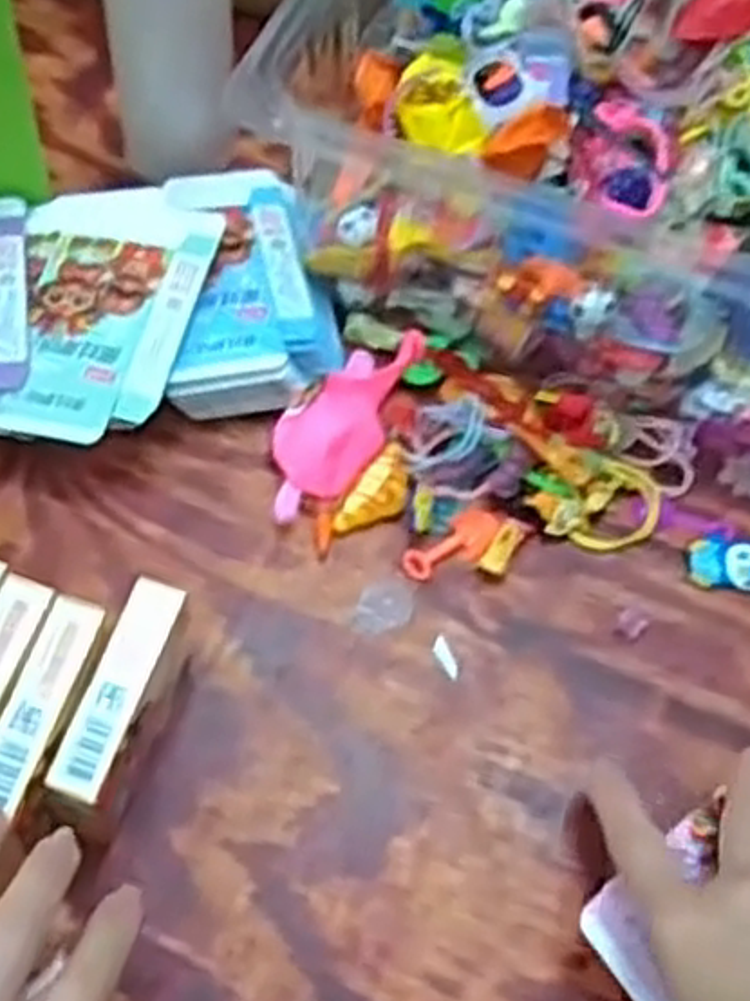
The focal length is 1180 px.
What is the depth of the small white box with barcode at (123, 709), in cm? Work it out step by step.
Opposite edges: (179, 588), (67, 826)
True span: about 10.8 cm
Apparent span = sqrt((179 - 67)^2 + (826 - 588)^2) = 263 px
Distance from the camera = focal length * true span / apparent span = 1180 * 10.8 / 263 = 48.5 cm
